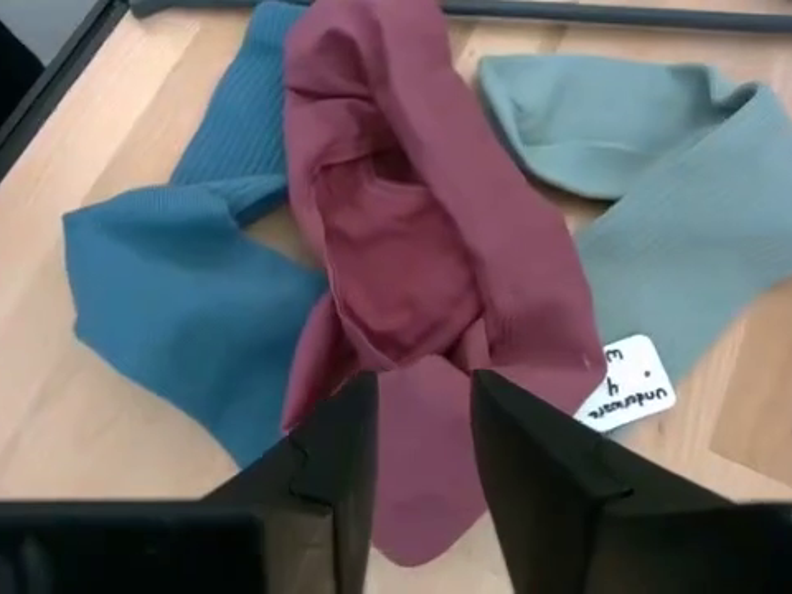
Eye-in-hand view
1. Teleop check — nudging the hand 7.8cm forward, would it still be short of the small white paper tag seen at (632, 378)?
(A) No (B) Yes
(B)
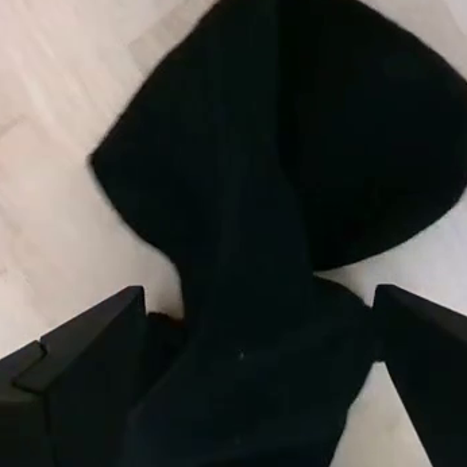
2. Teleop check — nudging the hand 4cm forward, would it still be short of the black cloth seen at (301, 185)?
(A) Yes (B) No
(A)
